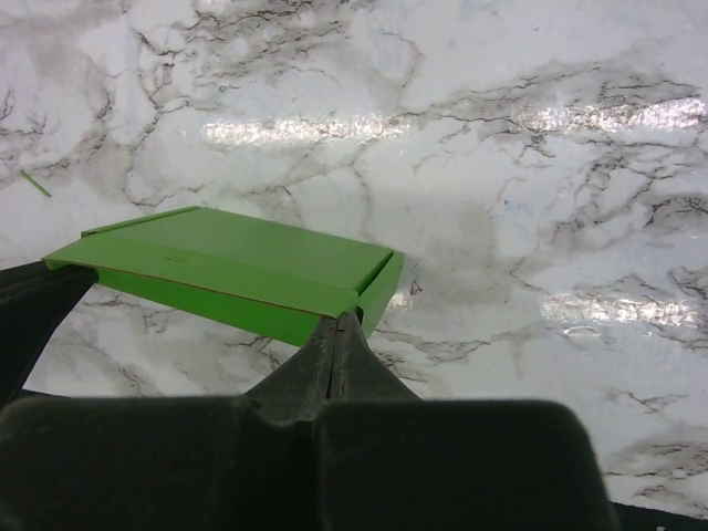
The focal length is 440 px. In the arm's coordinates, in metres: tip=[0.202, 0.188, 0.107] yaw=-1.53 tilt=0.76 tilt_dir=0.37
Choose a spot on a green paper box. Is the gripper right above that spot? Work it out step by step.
Green paper box: at (249, 273)
Spot straight below the gripper: (364, 304)
Error right in the picture ≈ -0.043 m
Error up in the picture ≈ 0.013 m
Picture right, in the arm's axes = (cos(yaw), sin(yaw)) = (cos(-1.53), sin(-1.53)) = (0.041, -0.999)
Picture up, in the arm's axes = (-sin(yaw), cos(yaw)) = (0.999, 0.041)
Move = error right × picture right + error up × picture up = -0.043 × (0.041, -0.999) + 0.013 × (0.999, 0.041) = (0.011, 0.043) m
New position = tip + move = (0.202, 0.188) + (0.011, 0.043) = (0.213, 0.231) m
Distance to move = √(0.011² + 0.043²) = 0.044 m
Lined up (within 0.02 m)? 0.044 ≥ 0.02, so no
